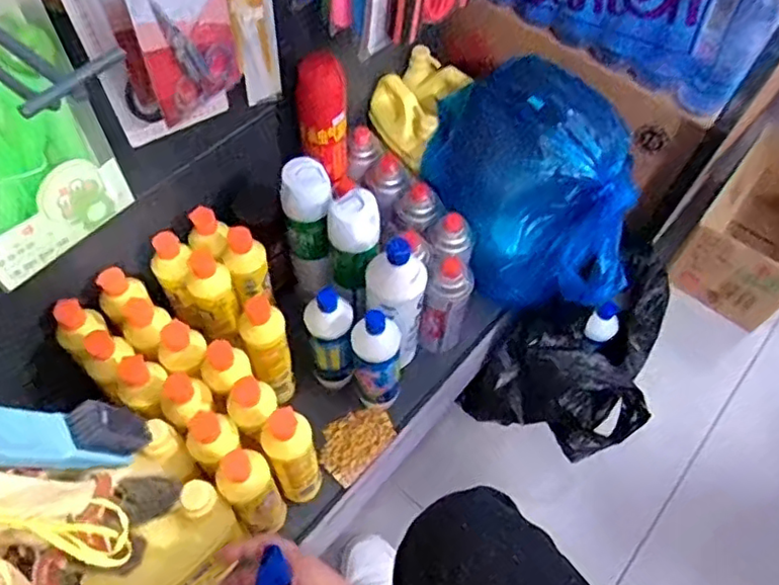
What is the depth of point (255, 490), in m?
0.687
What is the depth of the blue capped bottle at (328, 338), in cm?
82.6
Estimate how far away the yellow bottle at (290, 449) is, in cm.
73.0
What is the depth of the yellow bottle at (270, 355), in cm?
78.3
